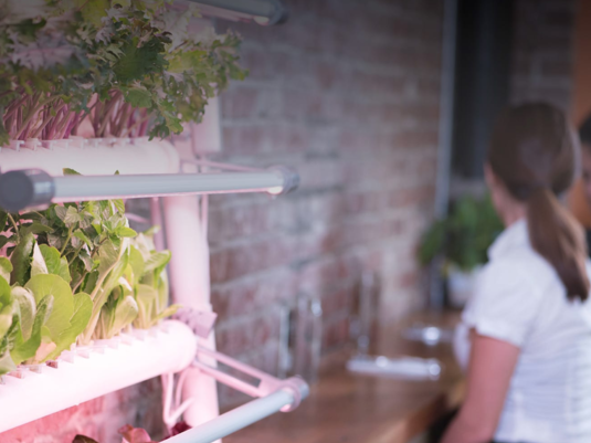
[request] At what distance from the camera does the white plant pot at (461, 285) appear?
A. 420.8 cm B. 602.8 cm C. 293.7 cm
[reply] C
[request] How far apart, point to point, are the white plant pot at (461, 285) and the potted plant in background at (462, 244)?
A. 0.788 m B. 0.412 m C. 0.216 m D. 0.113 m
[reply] D
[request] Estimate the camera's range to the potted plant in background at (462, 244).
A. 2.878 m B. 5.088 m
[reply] A
